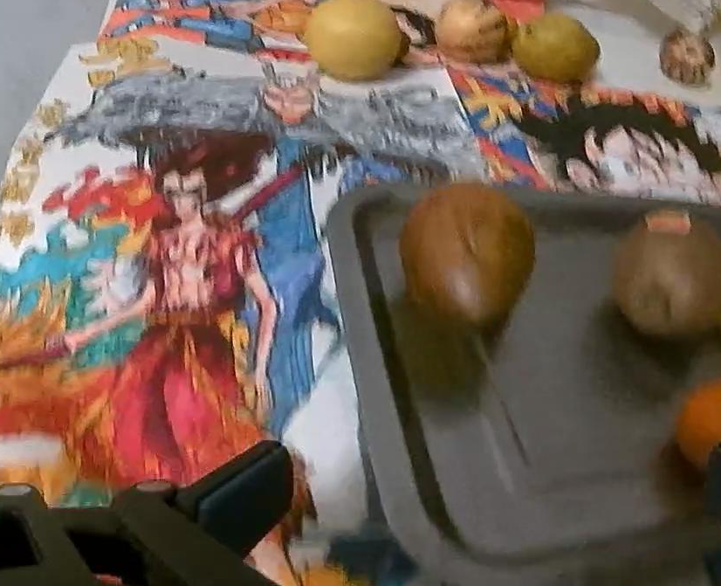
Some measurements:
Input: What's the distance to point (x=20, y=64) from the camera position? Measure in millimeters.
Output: 520
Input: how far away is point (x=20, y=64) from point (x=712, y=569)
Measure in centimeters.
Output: 63.5
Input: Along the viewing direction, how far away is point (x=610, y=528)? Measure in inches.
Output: 7.7
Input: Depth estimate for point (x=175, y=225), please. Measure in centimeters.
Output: 27.3
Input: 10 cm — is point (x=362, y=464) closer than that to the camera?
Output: no
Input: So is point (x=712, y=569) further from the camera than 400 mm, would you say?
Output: no
